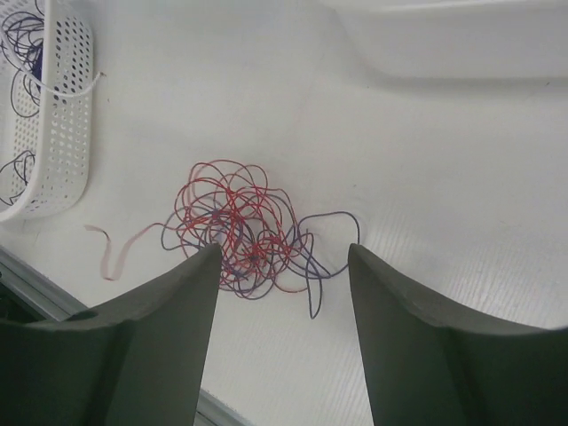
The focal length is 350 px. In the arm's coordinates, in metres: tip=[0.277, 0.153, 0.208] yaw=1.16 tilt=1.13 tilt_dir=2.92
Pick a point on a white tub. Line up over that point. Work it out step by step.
White tub: at (429, 39)
Where the gripper would land: (361, 275)
Gap right in the picture: about 0.072 m
Gap up in the picture: about 0.159 m
Picture right, in the arm's axes = (cos(yaw), sin(yaw)) = (cos(1.16), sin(1.16)) = (0.399, 0.917)
Picture up, in the arm's axes = (-sin(yaw), cos(yaw)) = (-0.917, 0.399)
Move = gap right * picture right + gap up * picture up = 0.072 * (0.399, 0.917) + 0.159 * (-0.917, 0.399) = (-0.117, 0.129) m
Goal = tip + move = (0.277, 0.153) + (-0.117, 0.129) = (0.160, 0.282) m
Length of the move = sqrt((-0.117)^2 + 0.129^2) = 0.174 m
Lined up before moving (within 0.02 m)? 0.174 >= 0.02, so no
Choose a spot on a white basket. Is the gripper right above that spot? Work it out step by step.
White basket: at (58, 133)
Where the gripper would land: (361, 275)
Gap right in the picture: about -0.353 m
Gap up in the picture: about 0.177 m
Picture right, in the arm's axes = (cos(yaw), sin(yaw)) = (cos(1.16), sin(1.16)) = (0.399, 0.917)
Picture up, in the arm's axes = (-sin(yaw), cos(yaw)) = (-0.917, 0.399)
Move = gap right * picture right + gap up * picture up = -0.353 * (0.399, 0.917) + 0.177 * (-0.917, 0.399) = (-0.303, -0.253) m
Goal = tip + move = (0.277, 0.153) + (-0.303, -0.253) = (-0.026, -0.100) m
Length of the move = sqrt((-0.303)^2 + (-0.253)^2) = 0.395 m
Lined up (within 0.02 m)? 0.395 >= 0.02, so no
